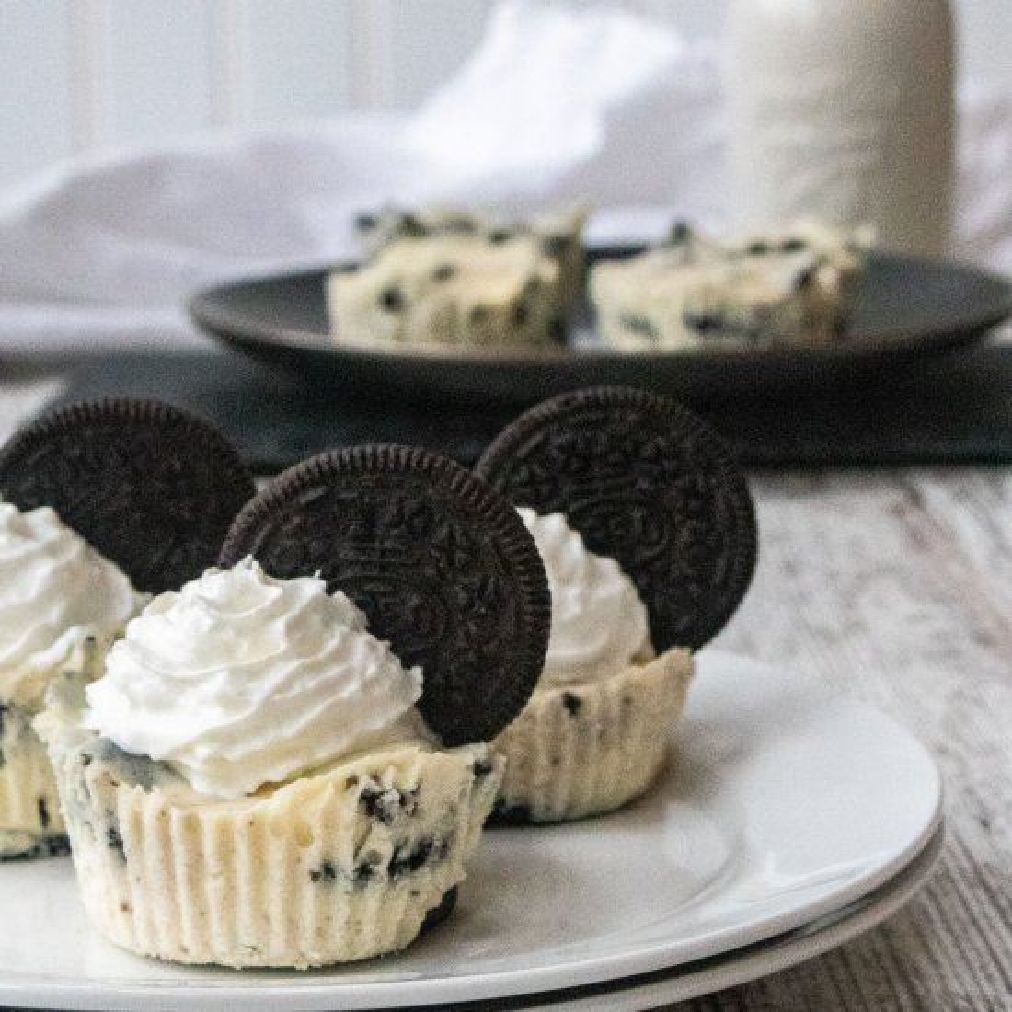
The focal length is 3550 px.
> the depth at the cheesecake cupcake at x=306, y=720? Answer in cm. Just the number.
46.9
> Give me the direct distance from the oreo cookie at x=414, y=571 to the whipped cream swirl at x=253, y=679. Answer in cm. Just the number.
2.9
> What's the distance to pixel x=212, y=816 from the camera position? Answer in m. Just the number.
0.463
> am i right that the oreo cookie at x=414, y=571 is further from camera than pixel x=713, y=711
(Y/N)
N.
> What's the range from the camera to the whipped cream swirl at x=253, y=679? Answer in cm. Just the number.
47.5
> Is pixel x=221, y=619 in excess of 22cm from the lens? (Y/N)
Y.
